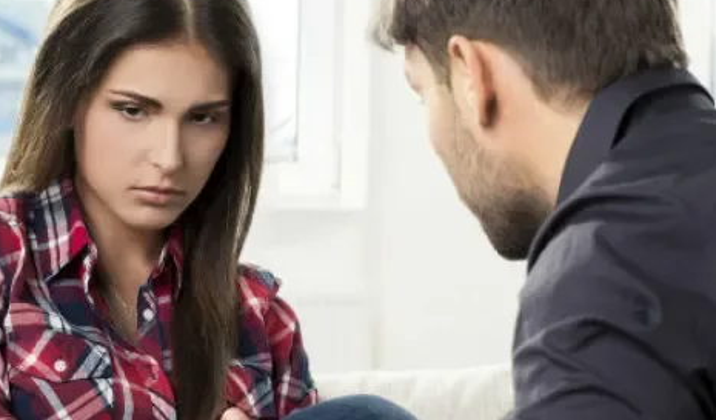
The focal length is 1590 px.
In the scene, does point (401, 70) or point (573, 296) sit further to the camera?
point (401, 70)

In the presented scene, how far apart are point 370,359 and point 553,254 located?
2.40 meters

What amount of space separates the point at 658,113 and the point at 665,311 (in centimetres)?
22

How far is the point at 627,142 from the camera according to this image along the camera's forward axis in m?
1.19

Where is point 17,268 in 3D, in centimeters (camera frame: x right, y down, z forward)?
(-38, 7, 178)

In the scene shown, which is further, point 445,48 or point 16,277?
point 16,277

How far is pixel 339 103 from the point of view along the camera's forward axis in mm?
3536

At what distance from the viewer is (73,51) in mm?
1865

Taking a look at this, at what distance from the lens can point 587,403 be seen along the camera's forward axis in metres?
1.04

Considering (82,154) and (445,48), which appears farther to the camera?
(82,154)

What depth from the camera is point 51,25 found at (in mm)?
1897

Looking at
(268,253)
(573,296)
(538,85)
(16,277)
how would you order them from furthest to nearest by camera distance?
(268,253) → (16,277) → (538,85) → (573,296)

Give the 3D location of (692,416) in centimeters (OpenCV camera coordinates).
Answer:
(22, 14, 107)

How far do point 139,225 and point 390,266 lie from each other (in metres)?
1.61

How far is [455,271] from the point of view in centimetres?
349

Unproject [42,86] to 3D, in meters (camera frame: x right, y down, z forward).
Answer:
(-0.37, -0.15, 1.88)

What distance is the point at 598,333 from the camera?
41.5 inches

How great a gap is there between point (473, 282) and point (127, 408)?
1.79 m

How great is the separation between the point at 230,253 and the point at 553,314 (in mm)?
953

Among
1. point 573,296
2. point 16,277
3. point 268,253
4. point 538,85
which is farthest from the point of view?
point 268,253

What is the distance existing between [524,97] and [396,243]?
7.15 feet

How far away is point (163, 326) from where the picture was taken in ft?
6.26

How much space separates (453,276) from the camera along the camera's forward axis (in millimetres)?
3485
